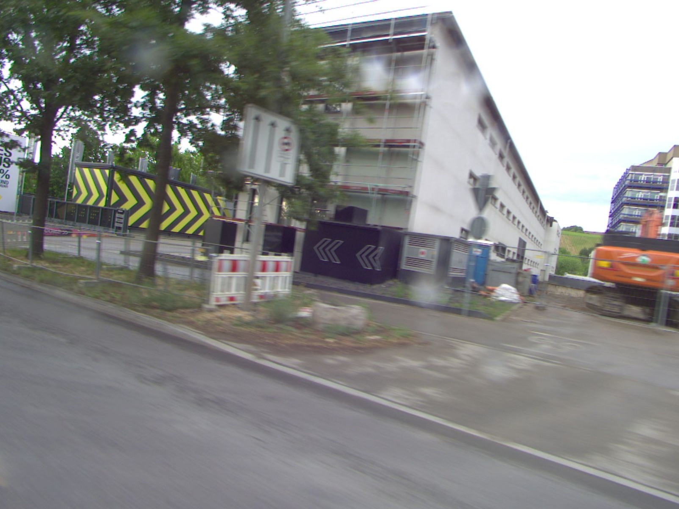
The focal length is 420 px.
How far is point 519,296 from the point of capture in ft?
50.3

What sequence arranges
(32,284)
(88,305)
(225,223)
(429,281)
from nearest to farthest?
(88,305) < (32,284) < (429,281) < (225,223)

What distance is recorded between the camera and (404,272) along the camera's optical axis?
1683 centimetres

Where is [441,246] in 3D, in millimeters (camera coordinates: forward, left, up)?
(16054, -3981, 305)

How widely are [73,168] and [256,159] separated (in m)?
51.2

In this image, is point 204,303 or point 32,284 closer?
point 204,303

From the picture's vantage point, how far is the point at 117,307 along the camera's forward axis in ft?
26.3

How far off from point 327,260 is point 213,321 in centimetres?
966

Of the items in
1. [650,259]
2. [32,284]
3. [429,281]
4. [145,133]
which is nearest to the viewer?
[32,284]

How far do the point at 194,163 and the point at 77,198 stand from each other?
25077 mm

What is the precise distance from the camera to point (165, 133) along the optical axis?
1046 cm

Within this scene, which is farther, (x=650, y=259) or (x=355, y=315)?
(x=650, y=259)

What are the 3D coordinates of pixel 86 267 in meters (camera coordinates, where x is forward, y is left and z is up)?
(13.10, 7.64, -0.39)

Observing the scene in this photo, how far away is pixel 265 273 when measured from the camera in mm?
9297

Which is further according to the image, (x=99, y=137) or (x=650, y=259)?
(x=99, y=137)

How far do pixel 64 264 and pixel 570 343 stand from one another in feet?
49.0

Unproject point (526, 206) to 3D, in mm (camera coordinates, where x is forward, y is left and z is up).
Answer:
(48453, -22149, 5404)

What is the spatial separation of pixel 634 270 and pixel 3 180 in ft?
162

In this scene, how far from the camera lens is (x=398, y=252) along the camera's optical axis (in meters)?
17.5

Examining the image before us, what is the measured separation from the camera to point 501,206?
36779 mm

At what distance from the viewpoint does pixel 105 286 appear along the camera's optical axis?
9617 millimetres

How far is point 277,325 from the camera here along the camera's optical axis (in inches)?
304

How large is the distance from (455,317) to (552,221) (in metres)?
70.0
